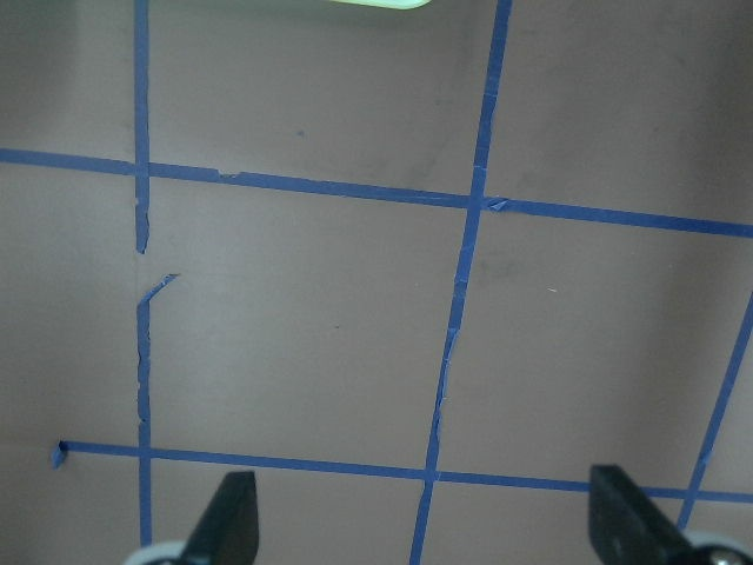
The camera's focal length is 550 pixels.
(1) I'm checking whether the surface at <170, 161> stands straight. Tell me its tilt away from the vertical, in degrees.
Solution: 90 deg
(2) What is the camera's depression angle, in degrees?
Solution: 73 deg
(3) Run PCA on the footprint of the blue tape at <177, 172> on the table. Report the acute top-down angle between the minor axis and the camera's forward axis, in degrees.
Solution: 6 deg
